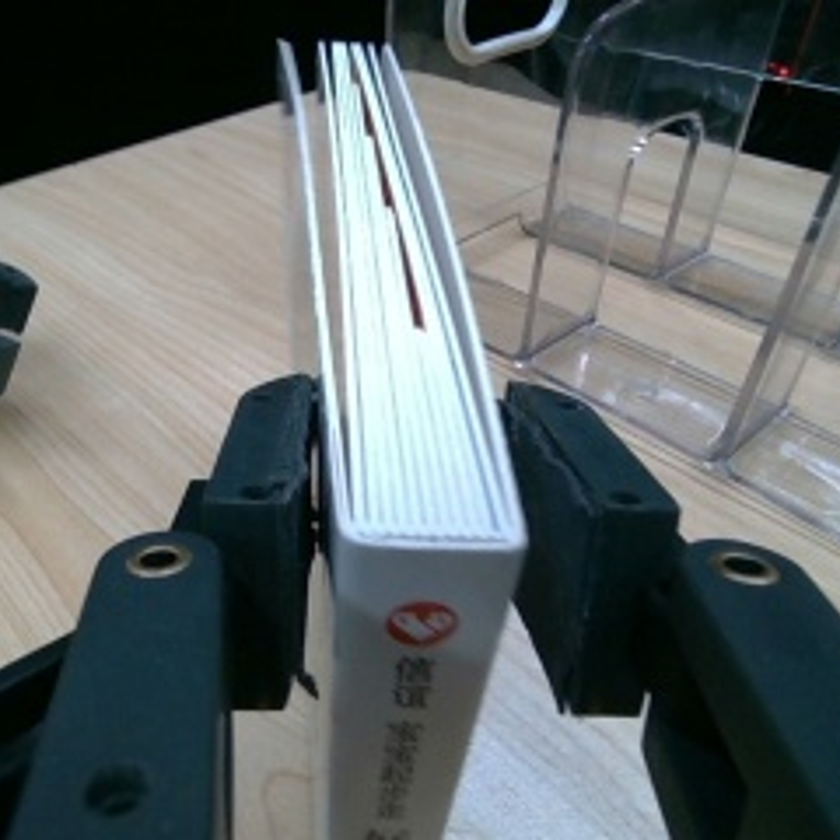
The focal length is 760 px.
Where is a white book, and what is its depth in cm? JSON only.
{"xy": [425, 533], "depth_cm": 8.0}
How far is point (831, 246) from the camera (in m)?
0.207
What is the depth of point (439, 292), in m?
0.113
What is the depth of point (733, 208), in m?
0.408
